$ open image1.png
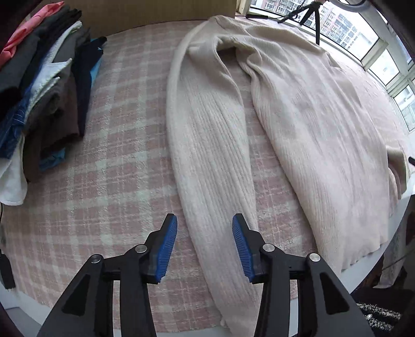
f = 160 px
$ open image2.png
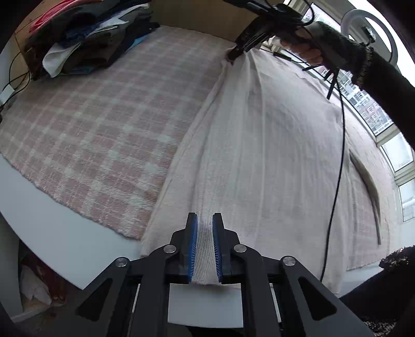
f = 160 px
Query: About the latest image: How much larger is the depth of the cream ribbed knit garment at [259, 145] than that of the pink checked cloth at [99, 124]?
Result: Looks like 4.7 centimetres.
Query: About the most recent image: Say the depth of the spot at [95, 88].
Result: It's about 19.2 centimetres away.
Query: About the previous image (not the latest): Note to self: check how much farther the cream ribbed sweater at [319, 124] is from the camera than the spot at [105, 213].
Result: Around 4.1 centimetres, I think.
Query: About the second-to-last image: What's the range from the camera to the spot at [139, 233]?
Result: Roughly 12.3 centimetres.
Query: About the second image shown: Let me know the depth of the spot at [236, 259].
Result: 7.3 centimetres from the camera.
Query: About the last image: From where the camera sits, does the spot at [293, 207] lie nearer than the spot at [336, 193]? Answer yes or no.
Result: yes
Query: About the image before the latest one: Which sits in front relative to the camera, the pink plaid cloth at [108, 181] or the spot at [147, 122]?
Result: The pink plaid cloth at [108, 181] sits closer.
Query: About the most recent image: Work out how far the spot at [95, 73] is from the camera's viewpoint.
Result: It's roughly 20.6 centimetres from the lens.
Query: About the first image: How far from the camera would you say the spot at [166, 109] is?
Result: The spot at [166, 109] sits about 14.9 centimetres away.
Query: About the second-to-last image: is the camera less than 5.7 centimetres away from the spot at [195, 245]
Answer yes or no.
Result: no
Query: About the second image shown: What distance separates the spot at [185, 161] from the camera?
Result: Roughly 17.2 centimetres.
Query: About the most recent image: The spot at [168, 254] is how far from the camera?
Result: Maybe 7.4 centimetres.
